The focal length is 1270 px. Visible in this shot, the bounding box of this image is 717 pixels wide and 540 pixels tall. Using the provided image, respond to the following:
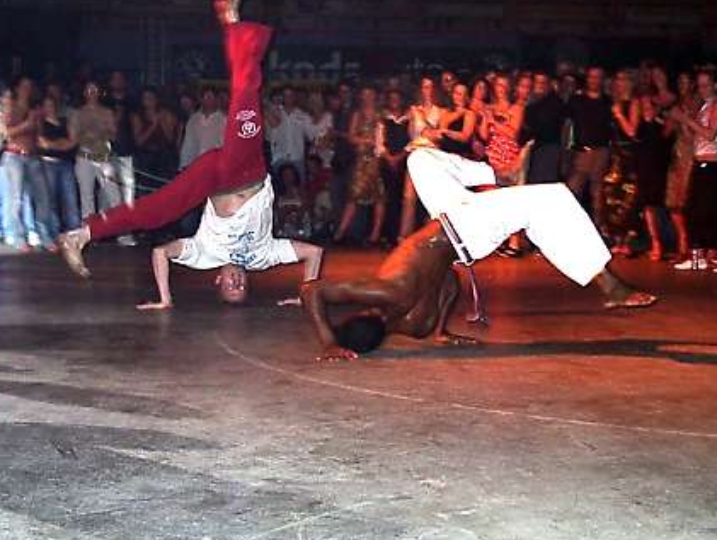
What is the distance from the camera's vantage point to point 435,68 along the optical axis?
18.2 m

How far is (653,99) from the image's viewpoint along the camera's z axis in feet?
38.6

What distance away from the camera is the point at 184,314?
26.4ft

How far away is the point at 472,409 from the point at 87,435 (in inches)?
62.2

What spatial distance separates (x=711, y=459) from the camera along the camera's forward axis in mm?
4578

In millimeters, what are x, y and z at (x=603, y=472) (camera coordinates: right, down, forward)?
(845, 698, 4393)

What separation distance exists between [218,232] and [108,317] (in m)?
0.90

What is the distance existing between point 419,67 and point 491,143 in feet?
23.4

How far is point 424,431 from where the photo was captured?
196 inches

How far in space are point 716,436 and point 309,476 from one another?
1644 mm

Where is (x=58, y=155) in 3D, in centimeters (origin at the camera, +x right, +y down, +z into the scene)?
(-302, -115, 1284)

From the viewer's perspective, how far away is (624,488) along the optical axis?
4.21 metres

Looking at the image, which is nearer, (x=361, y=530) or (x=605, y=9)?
(x=361, y=530)

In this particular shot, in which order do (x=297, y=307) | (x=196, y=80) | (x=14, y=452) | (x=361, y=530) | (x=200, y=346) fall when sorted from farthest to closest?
(x=196, y=80), (x=297, y=307), (x=200, y=346), (x=14, y=452), (x=361, y=530)

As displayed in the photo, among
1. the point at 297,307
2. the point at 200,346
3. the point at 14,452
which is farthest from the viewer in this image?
the point at 297,307

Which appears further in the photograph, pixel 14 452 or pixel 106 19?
pixel 106 19

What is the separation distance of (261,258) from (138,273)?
275 centimetres

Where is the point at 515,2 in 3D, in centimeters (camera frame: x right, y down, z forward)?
(226, -385, 1824)

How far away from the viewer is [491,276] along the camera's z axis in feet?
33.3

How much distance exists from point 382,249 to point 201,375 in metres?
6.20

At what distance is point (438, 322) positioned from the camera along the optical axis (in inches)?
270

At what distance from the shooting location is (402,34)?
1832 cm

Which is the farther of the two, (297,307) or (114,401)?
(297,307)
